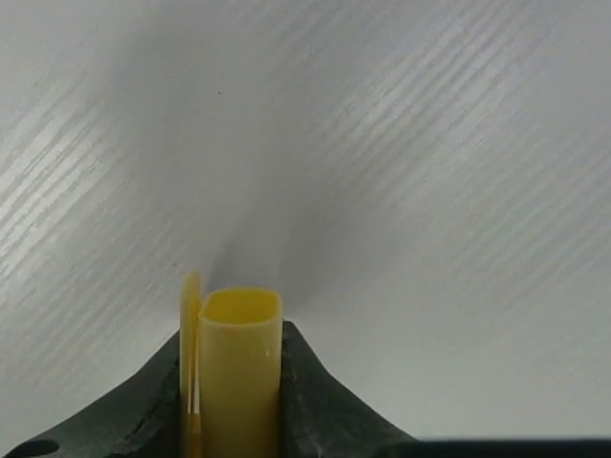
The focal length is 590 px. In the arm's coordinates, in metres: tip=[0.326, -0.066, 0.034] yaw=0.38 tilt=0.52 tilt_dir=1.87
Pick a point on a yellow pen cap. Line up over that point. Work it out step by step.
Yellow pen cap: at (241, 406)
Where the gripper would land: (237, 337)
Offset right in the picture ~ 0.000 m
Offset up in the picture ~ 0.009 m (as if seen from straight overhead; perspective puts the point's pixel below the landing spot)
Picture right, in the arm's axes = (cos(yaw), sin(yaw)) = (cos(0.38), sin(0.38)) = (0.929, 0.371)
Picture up, in the arm's axes = (-sin(yaw), cos(yaw)) = (-0.371, 0.929)
Move = offset right * picture right + offset up * picture up = 0.000 * (0.929, 0.371) + 0.009 * (-0.371, 0.929) = (-0.003, 0.008) m
New position = tip + move = (0.326, -0.066) + (-0.003, 0.008) = (0.323, -0.058) m
Length of the move = sqrt((-0.003)**2 + 0.008**2) = 0.009 m
Lined up before the move (within 0.02 m)? 0.009 < 0.02, so yes
